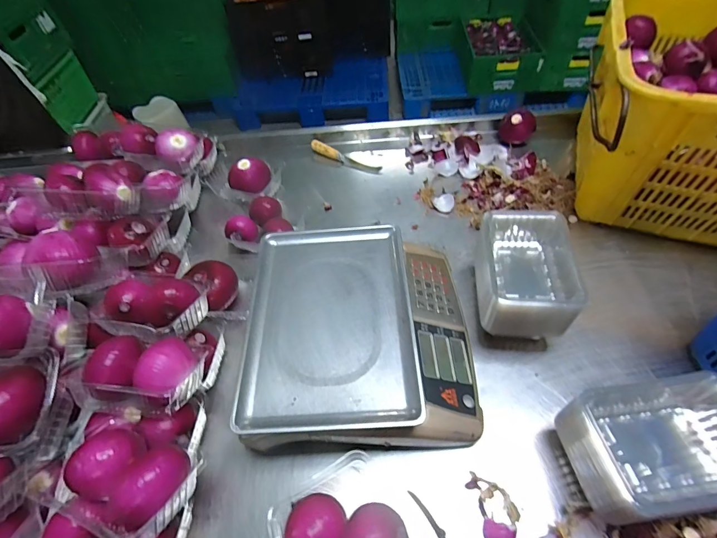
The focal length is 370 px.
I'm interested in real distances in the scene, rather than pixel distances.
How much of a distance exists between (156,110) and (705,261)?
2755 millimetres

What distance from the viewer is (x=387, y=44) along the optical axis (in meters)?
2.441

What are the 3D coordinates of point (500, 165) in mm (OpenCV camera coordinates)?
(324, -238, 847)

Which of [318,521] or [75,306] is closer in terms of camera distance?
[318,521]

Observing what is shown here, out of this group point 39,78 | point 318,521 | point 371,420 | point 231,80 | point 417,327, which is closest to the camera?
point 318,521

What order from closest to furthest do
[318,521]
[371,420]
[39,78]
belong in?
[318,521] → [371,420] → [39,78]

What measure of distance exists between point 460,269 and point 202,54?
7.653 feet

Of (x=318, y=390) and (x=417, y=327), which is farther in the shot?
(x=417, y=327)

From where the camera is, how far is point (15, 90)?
3.759 ft

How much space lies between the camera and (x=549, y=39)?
184.5 centimetres

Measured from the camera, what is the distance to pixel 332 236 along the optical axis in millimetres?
660

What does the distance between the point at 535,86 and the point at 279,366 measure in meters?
2.197

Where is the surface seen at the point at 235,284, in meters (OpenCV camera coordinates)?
(-0.231, 0.030, 0.692)

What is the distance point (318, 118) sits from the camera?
7.519ft

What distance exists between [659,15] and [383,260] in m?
0.723

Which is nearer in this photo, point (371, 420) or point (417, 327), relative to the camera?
point (371, 420)

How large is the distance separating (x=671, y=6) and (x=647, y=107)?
32.8 cm

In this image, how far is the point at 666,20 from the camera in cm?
72.0

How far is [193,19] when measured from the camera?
216.9 centimetres

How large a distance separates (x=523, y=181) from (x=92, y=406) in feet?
2.866

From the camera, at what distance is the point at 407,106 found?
7.333 feet

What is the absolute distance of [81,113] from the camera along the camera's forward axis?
207.7 centimetres

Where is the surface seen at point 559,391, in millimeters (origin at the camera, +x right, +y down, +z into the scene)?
(313, 191, 575)
